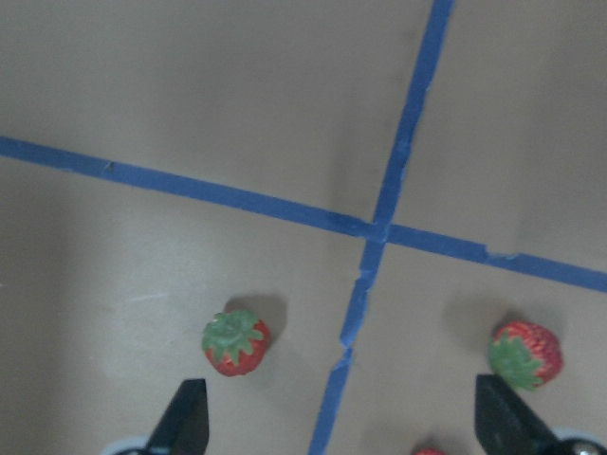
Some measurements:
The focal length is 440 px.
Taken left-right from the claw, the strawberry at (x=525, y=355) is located 8.7 centimeters right.
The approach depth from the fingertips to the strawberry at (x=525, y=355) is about 3.9 centimeters.
